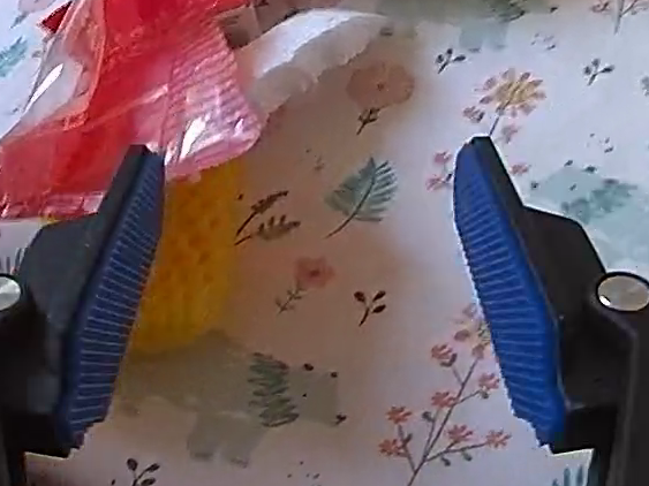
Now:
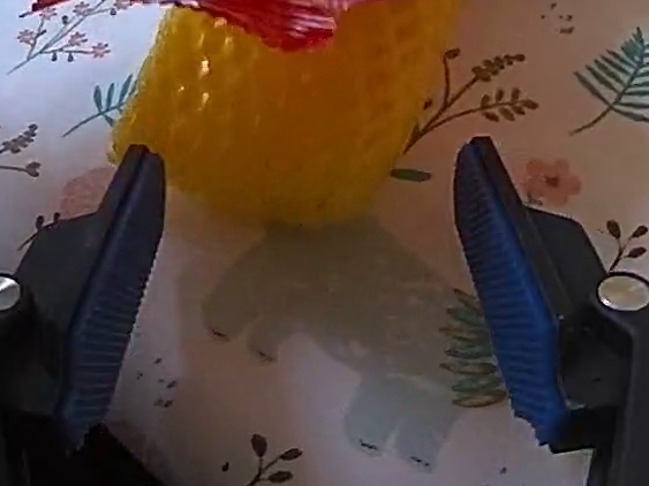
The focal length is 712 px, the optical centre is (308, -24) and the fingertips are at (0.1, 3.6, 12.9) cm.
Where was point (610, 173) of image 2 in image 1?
[354, 261]
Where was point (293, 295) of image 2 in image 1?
[149, 373]
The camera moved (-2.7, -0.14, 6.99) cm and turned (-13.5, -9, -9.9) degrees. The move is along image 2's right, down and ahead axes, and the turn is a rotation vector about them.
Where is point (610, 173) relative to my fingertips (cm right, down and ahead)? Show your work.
Same point in image 1: (354, 261)
Lens distortion: too large to triangulate
Depth ≈ 13.0 cm
Right of the camera ≈ 6.1 cm
Down from the camera ≈ 4.0 cm
Offset = (right, down, depth) - fingertips = (6.1, 4.0, 13.0) - (0.1, 3.6, 12.9) = (6.0, 0.4, 0.1) cm
Between the fingers? no
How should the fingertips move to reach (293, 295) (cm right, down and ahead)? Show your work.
Same point in image 1: (149, 373)
Lens distortion: too large to triangulate
Depth ≈ 12.3 cm
Right of the camera ≈ -0.3 cm
Down from the camera ≈ 5.9 cm
Offset = (right, down, depth) - fingertips = (-0.3, 5.9, 12.3) - (0.1, 3.6, 12.9) = (-0.4, 2.3, -0.6) cm
Between the fingers? no
